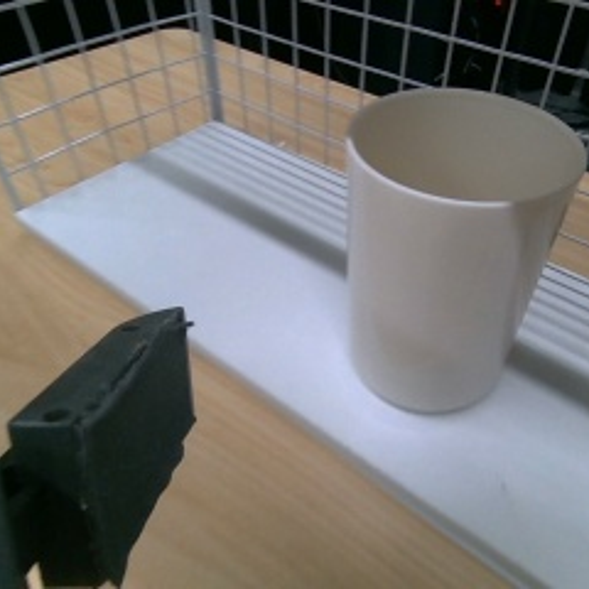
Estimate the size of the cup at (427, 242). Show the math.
Real span ≈ 11.6 cm
Edge pixels: (369, 386), (489, 93)
Apparent span = √((489 - 369)² + (386 - 93)²) = 317 px
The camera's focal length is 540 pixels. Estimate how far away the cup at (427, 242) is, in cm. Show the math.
Depth = focal length × real span / apparent span = 540 × 11.6 / 317 = 19.8 cm
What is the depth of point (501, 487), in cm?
19.0
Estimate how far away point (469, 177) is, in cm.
20.1
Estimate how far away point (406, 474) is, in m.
0.192
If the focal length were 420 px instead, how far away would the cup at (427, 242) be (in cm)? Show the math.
Depth = focal length × real span / apparent span = 420 × 11.6 / 317 = 15.4 cm
